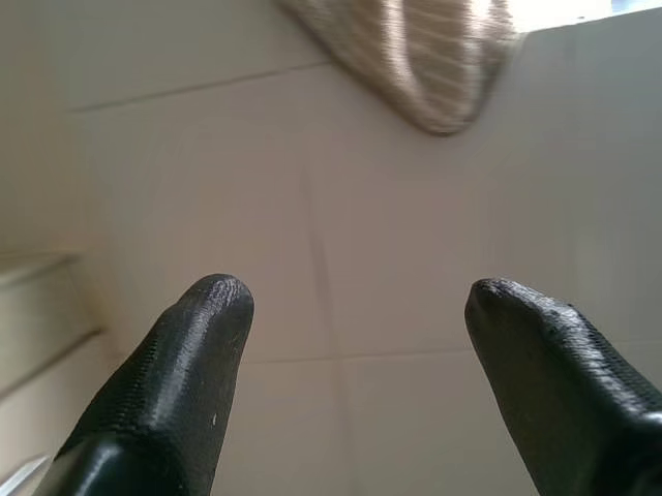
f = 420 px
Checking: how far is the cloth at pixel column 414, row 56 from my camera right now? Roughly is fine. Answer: About 285 mm from the camera.
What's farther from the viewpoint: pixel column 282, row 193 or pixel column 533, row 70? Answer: Pixel column 282, row 193 is further away.
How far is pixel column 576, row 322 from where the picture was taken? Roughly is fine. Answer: 71 mm or so.
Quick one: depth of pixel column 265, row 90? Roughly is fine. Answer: About 318 mm.
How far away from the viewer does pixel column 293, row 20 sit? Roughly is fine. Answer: Pixel column 293, row 20 sits about 298 mm away.
